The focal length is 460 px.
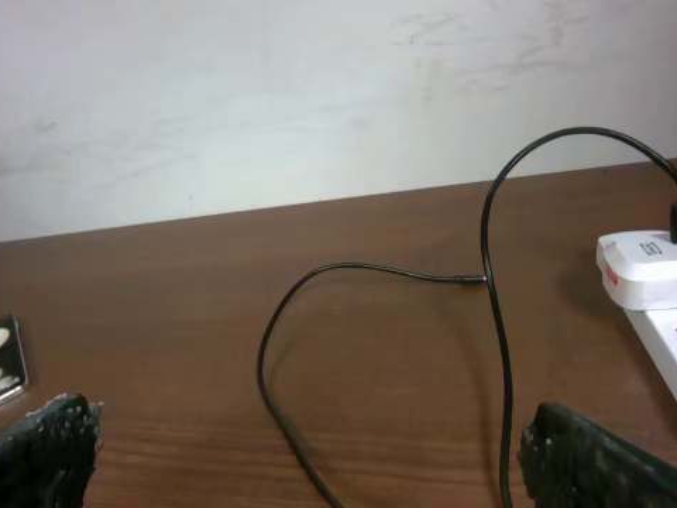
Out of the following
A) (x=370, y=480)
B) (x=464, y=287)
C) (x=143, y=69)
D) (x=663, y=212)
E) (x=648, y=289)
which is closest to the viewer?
(x=370, y=480)

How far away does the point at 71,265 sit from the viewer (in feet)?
2.048

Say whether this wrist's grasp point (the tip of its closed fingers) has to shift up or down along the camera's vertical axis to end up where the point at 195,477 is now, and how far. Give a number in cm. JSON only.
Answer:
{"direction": "down", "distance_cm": 11.1}

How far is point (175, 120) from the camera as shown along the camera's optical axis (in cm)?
61.3

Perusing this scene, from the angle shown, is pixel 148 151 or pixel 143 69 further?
pixel 148 151

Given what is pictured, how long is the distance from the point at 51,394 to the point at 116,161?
0.381 metres

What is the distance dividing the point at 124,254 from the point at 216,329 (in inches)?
10.84

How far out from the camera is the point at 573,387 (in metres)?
0.302

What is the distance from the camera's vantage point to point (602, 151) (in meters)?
0.569

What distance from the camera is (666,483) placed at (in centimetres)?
6.4

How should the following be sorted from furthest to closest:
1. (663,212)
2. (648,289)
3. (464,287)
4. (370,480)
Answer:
(663,212) > (464,287) > (648,289) > (370,480)

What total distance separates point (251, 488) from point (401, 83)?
0.463 meters

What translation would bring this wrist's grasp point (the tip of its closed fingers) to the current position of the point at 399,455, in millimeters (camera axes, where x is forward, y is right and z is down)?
(186, 42, 88)

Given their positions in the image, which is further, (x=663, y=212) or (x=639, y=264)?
(x=663, y=212)

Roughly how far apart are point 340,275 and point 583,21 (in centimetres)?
37.6

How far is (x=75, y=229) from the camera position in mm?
732

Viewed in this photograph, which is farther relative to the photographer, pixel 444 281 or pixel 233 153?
pixel 233 153

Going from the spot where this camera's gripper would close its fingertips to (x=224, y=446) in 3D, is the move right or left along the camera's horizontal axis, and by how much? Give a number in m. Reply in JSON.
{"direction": "left", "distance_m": 0.073}

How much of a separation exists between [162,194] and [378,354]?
18.29 inches

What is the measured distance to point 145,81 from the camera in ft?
1.936

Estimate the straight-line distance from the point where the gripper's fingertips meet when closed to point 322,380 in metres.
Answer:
0.260

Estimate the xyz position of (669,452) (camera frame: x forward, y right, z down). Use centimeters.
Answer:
(25.5, 17.8, 10.7)

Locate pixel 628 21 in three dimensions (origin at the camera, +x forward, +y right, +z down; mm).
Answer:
(494, 305, -245)

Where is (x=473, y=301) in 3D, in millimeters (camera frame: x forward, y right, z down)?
(396, 114, 40)

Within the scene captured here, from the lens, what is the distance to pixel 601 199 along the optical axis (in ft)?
1.658

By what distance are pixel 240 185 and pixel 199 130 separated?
0.093 m

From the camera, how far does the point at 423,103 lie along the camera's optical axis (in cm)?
56.3
